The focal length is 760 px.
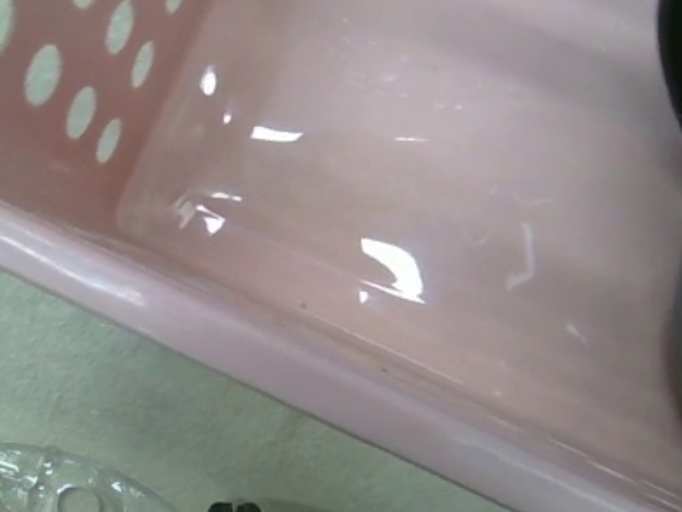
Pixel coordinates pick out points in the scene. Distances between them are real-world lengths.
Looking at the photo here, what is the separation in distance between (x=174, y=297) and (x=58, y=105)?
0.053m

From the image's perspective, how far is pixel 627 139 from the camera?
0.160m

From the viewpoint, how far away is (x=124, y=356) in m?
0.150

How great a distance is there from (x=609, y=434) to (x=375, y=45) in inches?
3.58

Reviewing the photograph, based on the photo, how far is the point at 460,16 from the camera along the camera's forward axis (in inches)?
6.29

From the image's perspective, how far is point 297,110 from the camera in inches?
6.17

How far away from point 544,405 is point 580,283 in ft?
0.083

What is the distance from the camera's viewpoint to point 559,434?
155 millimetres

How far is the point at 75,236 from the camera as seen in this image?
0.070 metres

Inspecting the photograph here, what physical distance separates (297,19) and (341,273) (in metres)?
0.052

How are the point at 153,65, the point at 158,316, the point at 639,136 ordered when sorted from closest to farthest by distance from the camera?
the point at 158,316 → the point at 153,65 → the point at 639,136

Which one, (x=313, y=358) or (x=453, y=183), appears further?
(x=453, y=183)

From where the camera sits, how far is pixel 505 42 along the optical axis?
0.524 ft

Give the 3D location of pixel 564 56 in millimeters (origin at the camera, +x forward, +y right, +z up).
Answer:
(160, 44, 39)

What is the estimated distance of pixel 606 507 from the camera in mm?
70

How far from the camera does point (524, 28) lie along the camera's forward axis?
160 mm

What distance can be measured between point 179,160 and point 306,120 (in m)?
0.027

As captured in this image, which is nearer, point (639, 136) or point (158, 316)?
point (158, 316)

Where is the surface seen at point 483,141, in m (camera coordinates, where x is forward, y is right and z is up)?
(0.158, 0.028, 0.022)

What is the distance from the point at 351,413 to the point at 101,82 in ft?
0.250

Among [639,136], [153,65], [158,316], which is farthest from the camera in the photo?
[639,136]

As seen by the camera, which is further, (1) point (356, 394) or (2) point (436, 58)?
(2) point (436, 58)

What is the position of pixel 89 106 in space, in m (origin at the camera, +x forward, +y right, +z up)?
(0.117, -0.040, 0.024)
